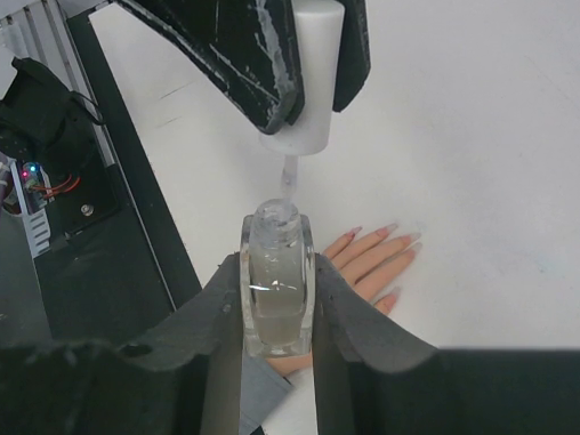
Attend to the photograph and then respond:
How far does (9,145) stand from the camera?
0.442 m

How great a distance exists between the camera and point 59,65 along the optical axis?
0.617 meters

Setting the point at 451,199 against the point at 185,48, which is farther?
the point at 451,199

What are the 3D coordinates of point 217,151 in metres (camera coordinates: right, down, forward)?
(-0.086, -0.079, 0.527)

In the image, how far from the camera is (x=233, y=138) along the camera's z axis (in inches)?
20.85

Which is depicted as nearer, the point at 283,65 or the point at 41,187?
the point at 283,65

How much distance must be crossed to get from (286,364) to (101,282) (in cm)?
22.7

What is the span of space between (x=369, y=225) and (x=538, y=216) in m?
0.166

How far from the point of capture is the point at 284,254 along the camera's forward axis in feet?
0.379

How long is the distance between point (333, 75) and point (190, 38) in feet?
0.103

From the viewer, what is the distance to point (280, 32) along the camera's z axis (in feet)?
0.268

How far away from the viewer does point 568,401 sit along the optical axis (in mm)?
32

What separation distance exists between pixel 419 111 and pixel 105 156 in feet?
1.245

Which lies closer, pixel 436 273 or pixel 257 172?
pixel 436 273

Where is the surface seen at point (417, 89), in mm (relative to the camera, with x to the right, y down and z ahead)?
(148, -149, 519)

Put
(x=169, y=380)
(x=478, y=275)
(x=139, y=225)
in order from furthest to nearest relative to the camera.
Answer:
(x=139, y=225)
(x=478, y=275)
(x=169, y=380)

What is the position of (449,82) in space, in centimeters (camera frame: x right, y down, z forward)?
(18.5, -15.7, 51.6)

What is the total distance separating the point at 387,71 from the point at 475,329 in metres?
0.310

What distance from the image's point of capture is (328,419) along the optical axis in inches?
3.28

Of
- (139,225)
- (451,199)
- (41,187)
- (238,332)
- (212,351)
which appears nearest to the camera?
(212,351)

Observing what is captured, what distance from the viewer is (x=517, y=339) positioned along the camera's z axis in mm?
403

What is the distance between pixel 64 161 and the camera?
50.7cm

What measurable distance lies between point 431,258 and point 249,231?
0.358m
